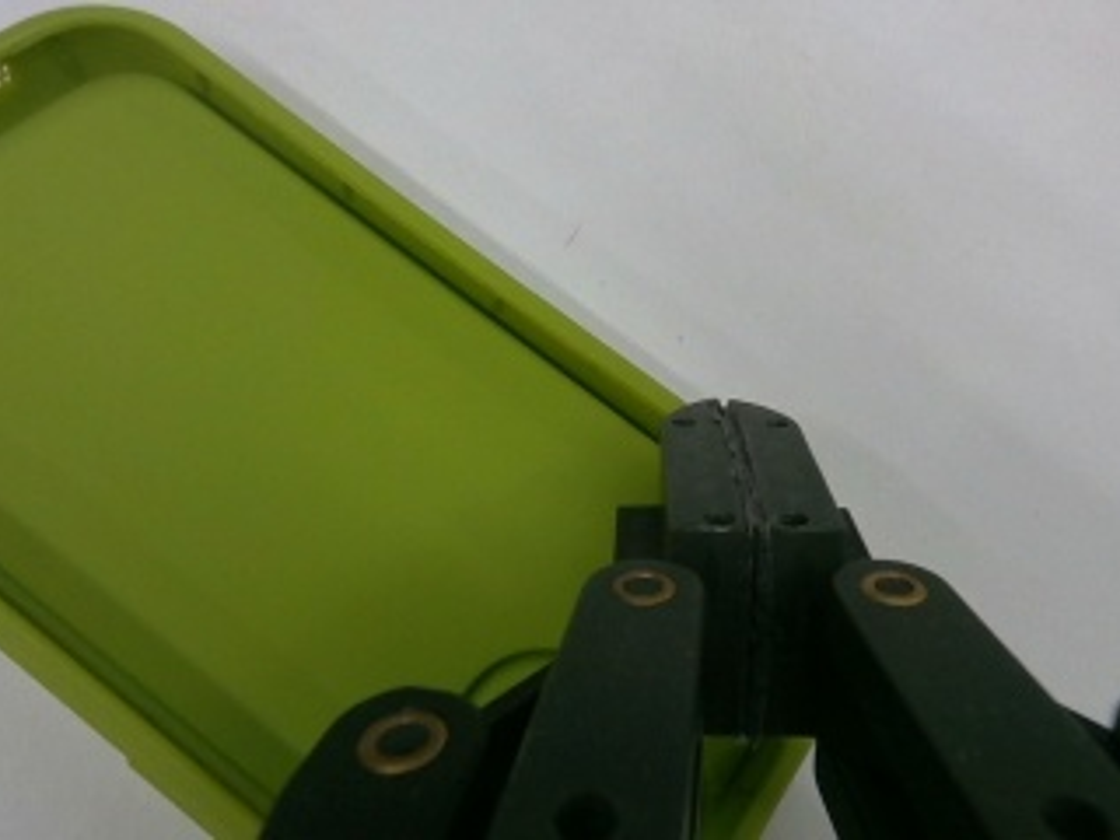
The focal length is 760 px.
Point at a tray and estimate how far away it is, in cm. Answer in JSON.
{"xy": [288, 449], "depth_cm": 11.0}
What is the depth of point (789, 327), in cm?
13.2
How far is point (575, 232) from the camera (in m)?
0.131
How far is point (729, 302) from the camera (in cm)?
13.2
